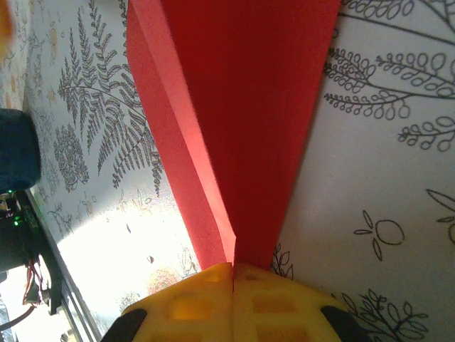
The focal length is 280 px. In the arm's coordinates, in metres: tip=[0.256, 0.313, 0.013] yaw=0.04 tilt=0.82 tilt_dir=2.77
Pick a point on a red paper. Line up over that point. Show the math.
Red paper: at (234, 65)
Where the gripper would land: (239, 273)
Gap right in the picture ≈ 0.010 m
Gap up in the picture ≈ 0.066 m
Picture right, in the arm's axes = (cos(yaw), sin(yaw)) = (cos(0.04), sin(0.04)) = (0.999, 0.040)
Picture up, in the arm's axes = (-sin(yaw), cos(yaw)) = (-0.040, 0.999)
Move = gap right × picture right + gap up × picture up = 0.010 × (0.999, 0.040) + 0.066 × (-0.040, 0.999) = (0.007, 0.066) m
Target = tip + move = (0.256, 0.313) + (0.007, 0.066) = (0.263, 0.379) m
Distance to move = √(0.007² + 0.066²) = 0.066 m
Lined up to begin with (within 0.02 m)? 0.066 ≥ 0.02, so no
